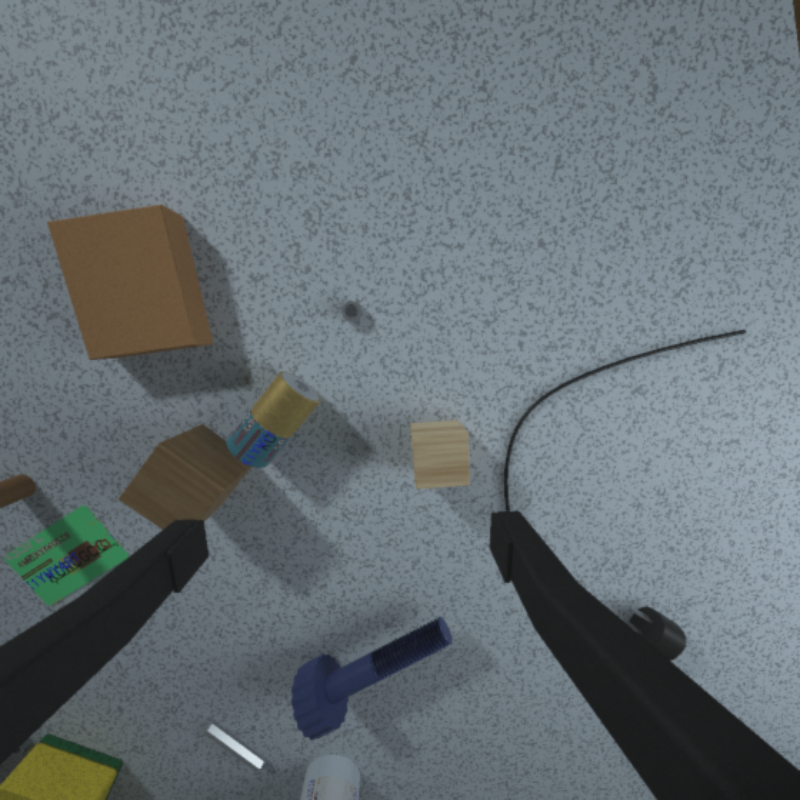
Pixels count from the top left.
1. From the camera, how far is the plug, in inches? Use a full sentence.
The estimated depth of the plug from the camera is 10.1 inches.
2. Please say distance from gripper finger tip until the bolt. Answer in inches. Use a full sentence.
The straight-line distance between the gripper tips and the bolt is 9.4 inches.
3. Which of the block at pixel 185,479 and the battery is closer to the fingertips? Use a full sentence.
The hand is nearer to either the battery or the block at pixel 185,479, and that one is the battery.
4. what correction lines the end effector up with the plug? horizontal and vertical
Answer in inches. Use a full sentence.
Depth aside, aligning with the plug needs a move of 8.6 inches to the right and 6.6 inches down.
